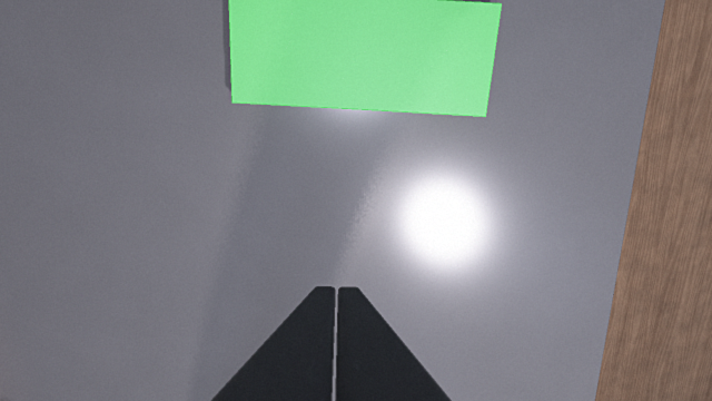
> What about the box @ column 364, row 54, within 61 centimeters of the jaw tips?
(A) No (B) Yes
B
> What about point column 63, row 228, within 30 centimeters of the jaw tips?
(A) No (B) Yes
A
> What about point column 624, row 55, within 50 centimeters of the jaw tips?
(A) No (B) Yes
B
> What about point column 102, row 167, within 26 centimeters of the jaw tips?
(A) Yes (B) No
B
